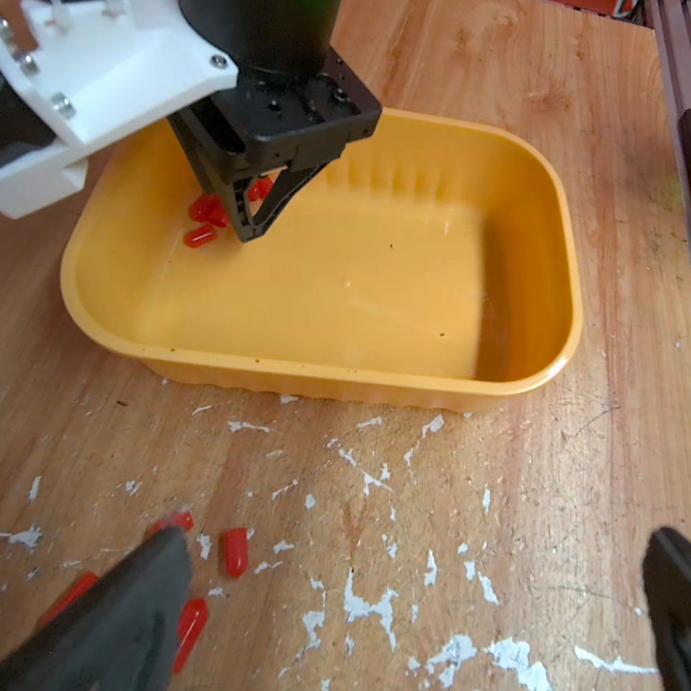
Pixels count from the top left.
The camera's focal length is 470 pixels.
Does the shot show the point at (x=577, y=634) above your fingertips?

no

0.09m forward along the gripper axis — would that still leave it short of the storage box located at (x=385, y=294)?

yes

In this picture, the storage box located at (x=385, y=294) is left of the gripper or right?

left

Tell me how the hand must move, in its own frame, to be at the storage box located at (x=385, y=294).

0.015m left; 0.050m down; 0.198m forward

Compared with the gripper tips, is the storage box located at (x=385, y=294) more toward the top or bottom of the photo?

top

